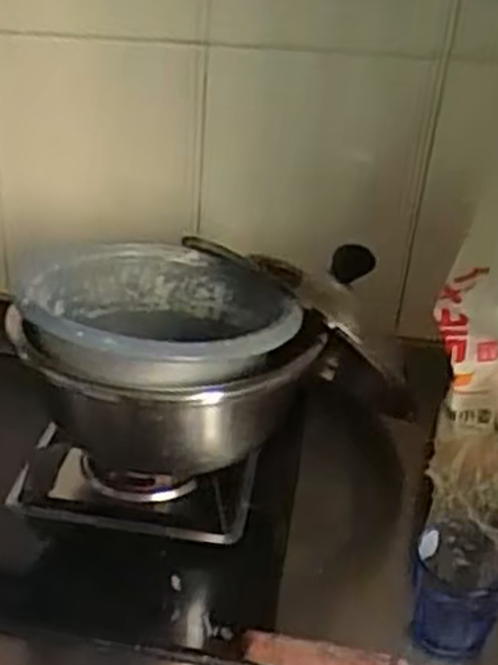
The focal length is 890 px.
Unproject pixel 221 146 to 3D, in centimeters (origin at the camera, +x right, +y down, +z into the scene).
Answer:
(-3.3, -20.7, 105.6)

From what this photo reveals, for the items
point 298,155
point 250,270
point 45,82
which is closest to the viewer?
point 250,270

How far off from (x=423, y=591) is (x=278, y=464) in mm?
183

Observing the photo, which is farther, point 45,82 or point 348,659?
point 45,82

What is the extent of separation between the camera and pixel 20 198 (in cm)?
107.0

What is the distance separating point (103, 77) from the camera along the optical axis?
959 mm

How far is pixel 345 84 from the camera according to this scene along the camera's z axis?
95.6 cm

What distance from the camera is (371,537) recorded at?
1016 mm

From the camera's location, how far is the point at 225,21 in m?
0.91

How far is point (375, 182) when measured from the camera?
3.632 feet

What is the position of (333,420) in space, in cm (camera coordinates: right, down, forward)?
(9.5, 10.1, 102.7)

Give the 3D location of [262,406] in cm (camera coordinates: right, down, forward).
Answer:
(1.2, 6.3, 76.3)

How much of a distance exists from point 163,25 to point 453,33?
0.29 m

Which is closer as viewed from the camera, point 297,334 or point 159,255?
point 297,334

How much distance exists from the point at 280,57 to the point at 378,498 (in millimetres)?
474

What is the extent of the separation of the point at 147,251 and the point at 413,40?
325mm

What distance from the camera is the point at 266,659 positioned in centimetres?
64.4

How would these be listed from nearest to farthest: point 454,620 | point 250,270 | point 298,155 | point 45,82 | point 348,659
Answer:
1. point 348,659
2. point 454,620
3. point 250,270
4. point 45,82
5. point 298,155

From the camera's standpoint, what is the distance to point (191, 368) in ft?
2.33

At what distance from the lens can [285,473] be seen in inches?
33.03

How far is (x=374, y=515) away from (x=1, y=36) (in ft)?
2.12

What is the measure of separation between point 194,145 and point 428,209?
31.7cm
